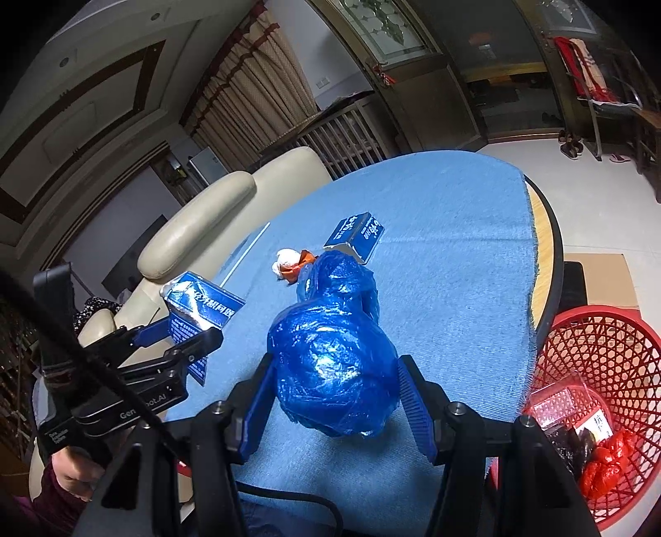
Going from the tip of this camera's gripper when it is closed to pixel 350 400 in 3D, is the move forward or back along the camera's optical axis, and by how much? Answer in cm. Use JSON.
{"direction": "back", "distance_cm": 3.1}

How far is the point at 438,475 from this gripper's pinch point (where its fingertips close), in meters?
0.12

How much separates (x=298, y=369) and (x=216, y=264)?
32.65 inches

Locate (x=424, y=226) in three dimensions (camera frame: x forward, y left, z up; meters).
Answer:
(0.359, -0.135, 0.096)

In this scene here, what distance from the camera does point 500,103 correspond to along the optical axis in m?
1.60

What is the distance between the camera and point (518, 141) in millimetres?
1599

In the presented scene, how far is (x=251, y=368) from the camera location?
34.2 centimetres

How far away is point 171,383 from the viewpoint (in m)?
0.12

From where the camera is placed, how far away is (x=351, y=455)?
183mm

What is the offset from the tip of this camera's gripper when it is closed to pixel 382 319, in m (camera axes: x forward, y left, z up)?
(0.150, -0.052, 0.004)

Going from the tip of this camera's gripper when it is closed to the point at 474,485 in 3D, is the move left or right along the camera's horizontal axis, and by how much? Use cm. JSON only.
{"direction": "right", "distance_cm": 3.4}

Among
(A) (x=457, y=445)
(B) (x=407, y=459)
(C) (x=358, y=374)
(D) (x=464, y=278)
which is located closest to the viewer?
(A) (x=457, y=445)

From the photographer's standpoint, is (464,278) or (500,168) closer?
(464,278)

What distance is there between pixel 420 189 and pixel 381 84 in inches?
61.40

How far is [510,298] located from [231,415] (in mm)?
242

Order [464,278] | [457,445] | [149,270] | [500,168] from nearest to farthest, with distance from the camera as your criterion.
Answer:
[457,445] → [464,278] → [500,168] → [149,270]

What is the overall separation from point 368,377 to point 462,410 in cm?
4.3

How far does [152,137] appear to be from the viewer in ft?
9.95

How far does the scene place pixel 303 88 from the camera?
2.27 meters

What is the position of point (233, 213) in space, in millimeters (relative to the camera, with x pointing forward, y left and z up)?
(846, 367, 278)

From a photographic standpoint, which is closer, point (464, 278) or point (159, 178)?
point (464, 278)

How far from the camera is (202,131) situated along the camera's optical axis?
3.36m

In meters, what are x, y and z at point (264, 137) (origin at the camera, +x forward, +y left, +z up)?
(3.088, 1.007, 2.200)

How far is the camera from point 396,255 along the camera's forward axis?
13.63 inches

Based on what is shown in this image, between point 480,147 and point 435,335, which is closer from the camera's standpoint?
point 435,335

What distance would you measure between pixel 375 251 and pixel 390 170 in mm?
365

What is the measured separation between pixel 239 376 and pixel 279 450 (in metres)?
0.15
